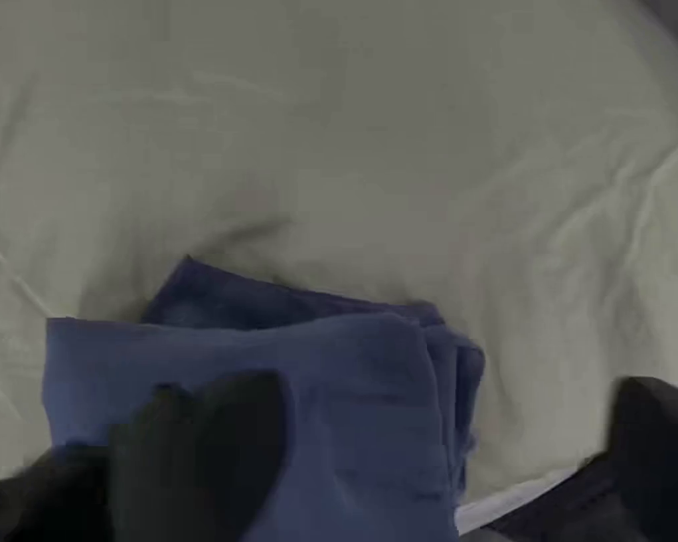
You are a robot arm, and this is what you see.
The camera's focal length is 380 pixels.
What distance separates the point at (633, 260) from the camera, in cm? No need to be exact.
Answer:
roughly 31 cm
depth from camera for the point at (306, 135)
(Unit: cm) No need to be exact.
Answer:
roughly 26 cm
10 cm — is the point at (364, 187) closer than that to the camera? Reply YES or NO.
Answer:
NO
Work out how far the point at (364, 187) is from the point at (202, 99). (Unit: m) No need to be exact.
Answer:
roughly 0.14 m
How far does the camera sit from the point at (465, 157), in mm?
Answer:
roughly 292 mm
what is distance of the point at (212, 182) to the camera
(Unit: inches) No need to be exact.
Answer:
roughly 9 in
